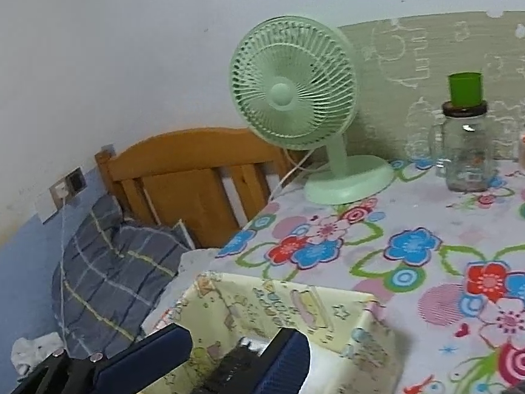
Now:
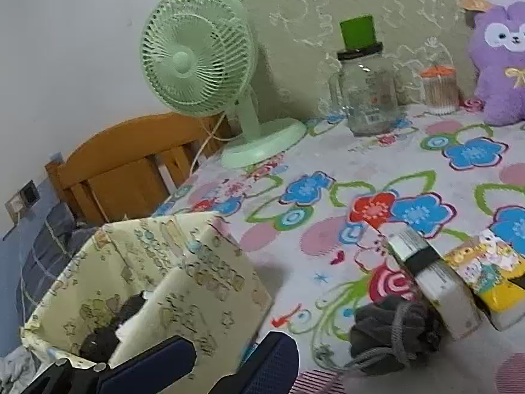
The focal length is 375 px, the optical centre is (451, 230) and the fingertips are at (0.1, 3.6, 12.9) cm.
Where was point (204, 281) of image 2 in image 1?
[365, 367]
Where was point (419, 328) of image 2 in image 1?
out of view
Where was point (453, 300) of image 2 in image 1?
out of view
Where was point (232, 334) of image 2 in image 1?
out of view
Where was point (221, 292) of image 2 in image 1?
[374, 372]
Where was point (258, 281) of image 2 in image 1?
[396, 355]
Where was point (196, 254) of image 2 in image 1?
[361, 342]
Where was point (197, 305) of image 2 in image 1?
[358, 389]
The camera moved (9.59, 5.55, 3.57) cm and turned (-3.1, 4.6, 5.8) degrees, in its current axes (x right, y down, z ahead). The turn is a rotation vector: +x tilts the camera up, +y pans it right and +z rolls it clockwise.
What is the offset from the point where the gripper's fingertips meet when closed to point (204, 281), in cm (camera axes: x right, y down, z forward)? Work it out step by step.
Same point in image 1: (365, 367)
Lens distortion: too large to triangulate
Depth by eye ≈ 21.3 cm
Right of the camera ≈ -16.8 cm
Down from the camera ≈ 3.5 cm
From the fingertips = (right, down, depth) - fingertips = (-16.8, 3.5, 21.3) - (0.1, 3.6, 12.9) = (-16.9, -0.1, 8.4) cm
Would closing now pinch that exact spot? no
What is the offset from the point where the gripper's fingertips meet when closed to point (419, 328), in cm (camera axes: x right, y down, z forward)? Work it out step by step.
Same point in image 1: out of view, so can't triangulate
Depth by eye ≈ 21.9 cm
Right of the camera ≈ -1.9 cm
Down from the camera ≈ 5.9 cm
From the fingertips = (right, down, depth) - fingertips = (-1.9, 5.9, 21.9) - (0.1, 3.6, 12.9) = (-2.0, 2.3, 9.0) cm
Would closing now pinch that exact spot? no
